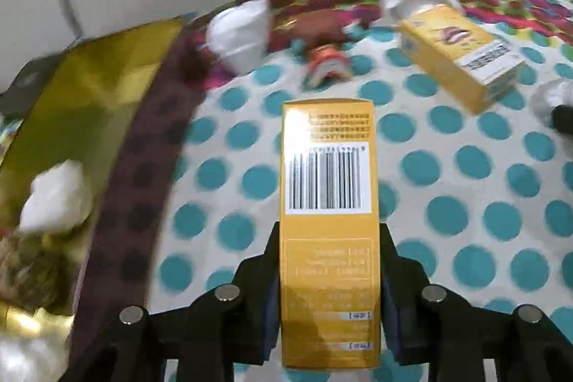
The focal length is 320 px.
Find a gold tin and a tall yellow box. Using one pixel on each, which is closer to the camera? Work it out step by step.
Gold tin: pixel (68, 108), depth ≈ 23.4 cm
Tall yellow box: pixel (330, 203), depth ≈ 9.4 cm
Compare the depths: 9.4 < 23.4
Closer: tall yellow box
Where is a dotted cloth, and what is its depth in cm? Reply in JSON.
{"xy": [493, 218], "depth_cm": 16.0}
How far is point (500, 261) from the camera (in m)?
0.145
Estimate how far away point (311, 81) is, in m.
0.227
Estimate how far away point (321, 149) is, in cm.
10.0
